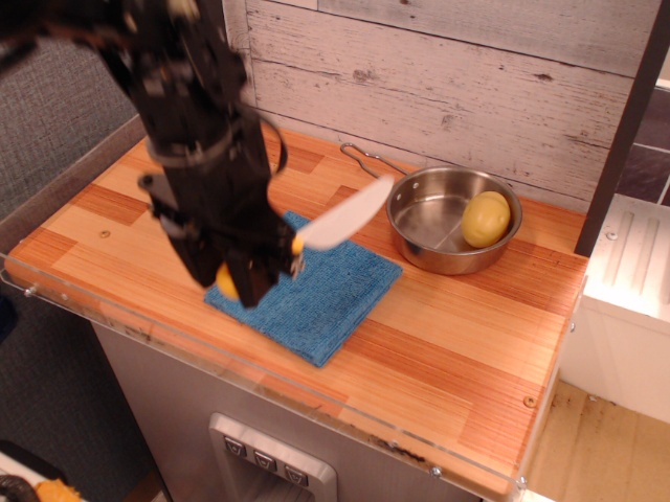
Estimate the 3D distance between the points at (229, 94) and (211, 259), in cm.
12.0
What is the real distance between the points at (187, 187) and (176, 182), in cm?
0.8
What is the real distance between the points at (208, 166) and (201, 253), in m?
0.081
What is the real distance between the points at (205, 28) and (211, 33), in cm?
0.6
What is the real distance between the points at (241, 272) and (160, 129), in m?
0.087
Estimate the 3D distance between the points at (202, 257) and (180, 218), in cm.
3.0
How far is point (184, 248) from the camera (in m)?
0.353
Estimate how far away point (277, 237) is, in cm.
31.0
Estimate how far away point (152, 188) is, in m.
0.345
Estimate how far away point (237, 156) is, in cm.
31.2
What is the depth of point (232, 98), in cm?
28.8
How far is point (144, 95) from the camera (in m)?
0.272
